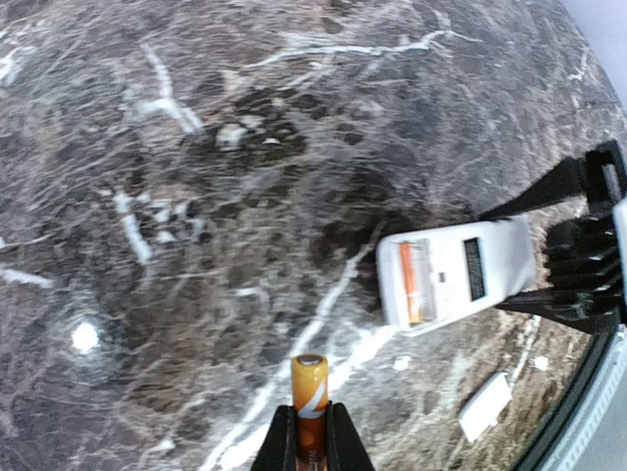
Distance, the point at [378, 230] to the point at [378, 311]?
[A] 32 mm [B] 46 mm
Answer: [B] 46 mm
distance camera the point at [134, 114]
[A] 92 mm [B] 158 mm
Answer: [B] 158 mm
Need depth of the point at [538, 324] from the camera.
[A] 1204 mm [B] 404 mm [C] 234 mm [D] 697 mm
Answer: [C] 234 mm
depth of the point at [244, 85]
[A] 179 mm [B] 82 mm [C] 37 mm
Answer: [A] 179 mm
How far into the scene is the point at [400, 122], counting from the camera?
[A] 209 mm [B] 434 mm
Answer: [A] 209 mm
